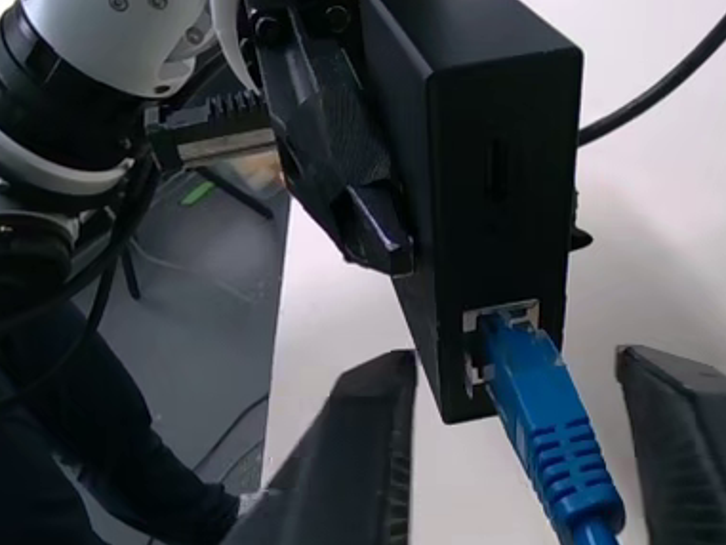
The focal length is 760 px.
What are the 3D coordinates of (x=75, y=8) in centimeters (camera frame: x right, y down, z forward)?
(-8.3, -7.7, 23.0)

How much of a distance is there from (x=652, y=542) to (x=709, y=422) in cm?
2.2

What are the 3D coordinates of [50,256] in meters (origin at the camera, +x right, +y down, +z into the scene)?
(-0.110, -0.006, 0.280)

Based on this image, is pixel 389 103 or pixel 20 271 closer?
pixel 389 103

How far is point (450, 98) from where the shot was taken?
0.102 m

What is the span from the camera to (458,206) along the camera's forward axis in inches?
4.42

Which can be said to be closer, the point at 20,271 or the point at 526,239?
the point at 526,239

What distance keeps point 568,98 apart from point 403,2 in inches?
1.30

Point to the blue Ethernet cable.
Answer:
(551, 431)

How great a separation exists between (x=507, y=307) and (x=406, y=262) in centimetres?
1.8

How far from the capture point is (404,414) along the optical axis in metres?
0.082

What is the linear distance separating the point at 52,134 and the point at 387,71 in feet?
0.577

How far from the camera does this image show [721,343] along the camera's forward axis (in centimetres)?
27.1

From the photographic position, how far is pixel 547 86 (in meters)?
0.104

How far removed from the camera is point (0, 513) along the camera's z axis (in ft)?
2.686

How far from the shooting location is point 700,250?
31.4 cm

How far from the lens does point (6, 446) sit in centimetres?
82.6
